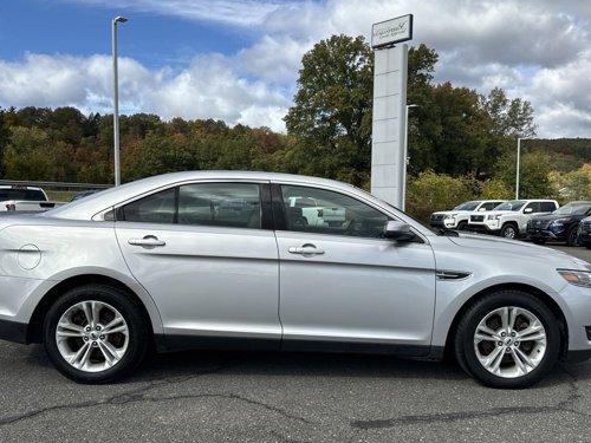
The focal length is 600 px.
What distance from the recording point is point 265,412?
12.8ft

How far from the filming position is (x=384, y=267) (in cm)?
432

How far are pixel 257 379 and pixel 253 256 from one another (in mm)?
999

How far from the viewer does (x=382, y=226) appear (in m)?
4.48

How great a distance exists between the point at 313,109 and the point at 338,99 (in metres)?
2.70

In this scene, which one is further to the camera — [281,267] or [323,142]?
[323,142]

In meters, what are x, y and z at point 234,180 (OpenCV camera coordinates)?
(-0.46, -0.31, 4.58)

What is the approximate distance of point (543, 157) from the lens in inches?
2337

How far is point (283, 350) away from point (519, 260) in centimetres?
187

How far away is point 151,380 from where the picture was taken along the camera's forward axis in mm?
4538

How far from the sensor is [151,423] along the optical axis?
3.71 m

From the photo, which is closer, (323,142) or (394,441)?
(394,441)

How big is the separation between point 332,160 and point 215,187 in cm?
4886

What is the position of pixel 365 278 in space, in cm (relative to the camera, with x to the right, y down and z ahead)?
(51, 41, 431)

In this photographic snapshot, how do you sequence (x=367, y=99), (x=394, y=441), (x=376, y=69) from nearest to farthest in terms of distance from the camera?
(x=394, y=441) → (x=376, y=69) → (x=367, y=99)

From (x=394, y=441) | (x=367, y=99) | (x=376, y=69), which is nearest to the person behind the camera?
(x=394, y=441)

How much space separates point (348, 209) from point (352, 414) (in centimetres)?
148

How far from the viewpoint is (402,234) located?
4.32 meters

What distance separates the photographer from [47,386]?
4372mm

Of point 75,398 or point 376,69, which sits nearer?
point 75,398

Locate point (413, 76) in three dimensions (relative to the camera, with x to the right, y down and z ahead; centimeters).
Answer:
(1092, -1347, 5601)

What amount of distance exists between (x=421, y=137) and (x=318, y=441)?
52711mm

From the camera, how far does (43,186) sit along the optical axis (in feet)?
116
